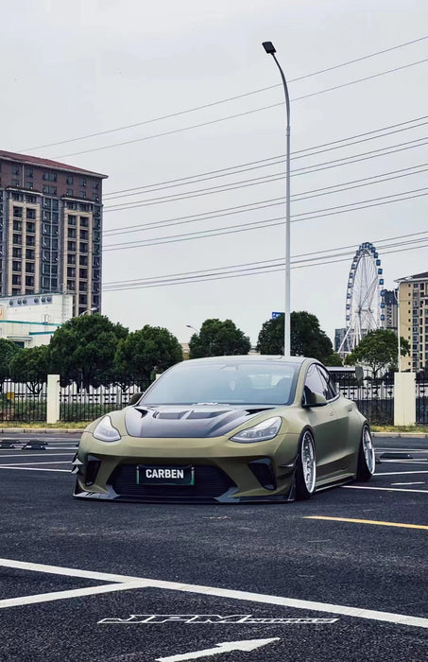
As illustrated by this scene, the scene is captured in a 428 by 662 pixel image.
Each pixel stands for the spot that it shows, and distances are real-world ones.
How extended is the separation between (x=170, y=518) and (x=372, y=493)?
2810 mm

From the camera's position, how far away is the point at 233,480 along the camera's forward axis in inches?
339

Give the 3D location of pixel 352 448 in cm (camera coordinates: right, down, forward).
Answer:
(147, 124, 1085)

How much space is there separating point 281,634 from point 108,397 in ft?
105

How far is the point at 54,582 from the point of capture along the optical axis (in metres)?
5.18

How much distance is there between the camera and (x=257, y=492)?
868 cm

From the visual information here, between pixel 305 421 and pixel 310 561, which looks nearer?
pixel 310 561

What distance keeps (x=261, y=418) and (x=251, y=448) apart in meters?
0.47

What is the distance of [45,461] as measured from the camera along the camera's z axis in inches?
599

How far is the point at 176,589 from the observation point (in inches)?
196

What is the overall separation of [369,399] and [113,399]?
9855mm

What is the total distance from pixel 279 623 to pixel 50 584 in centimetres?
138

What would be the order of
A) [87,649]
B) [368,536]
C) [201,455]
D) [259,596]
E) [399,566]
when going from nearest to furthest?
[87,649]
[259,596]
[399,566]
[368,536]
[201,455]

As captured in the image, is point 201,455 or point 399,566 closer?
point 399,566

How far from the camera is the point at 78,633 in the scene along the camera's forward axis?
4.09 m

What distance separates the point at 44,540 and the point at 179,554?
109 cm

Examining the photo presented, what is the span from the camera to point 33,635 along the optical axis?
4.04 m

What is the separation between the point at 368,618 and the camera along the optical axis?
4328 millimetres

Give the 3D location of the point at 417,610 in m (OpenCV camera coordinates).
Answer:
(0.89, 1.22, 4.49)

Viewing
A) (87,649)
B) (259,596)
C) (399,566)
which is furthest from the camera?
(399,566)

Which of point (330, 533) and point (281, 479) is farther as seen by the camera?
point (281, 479)

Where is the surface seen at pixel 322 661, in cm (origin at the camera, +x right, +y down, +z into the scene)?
(39, 117, 364)

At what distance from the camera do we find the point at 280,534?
22.6ft
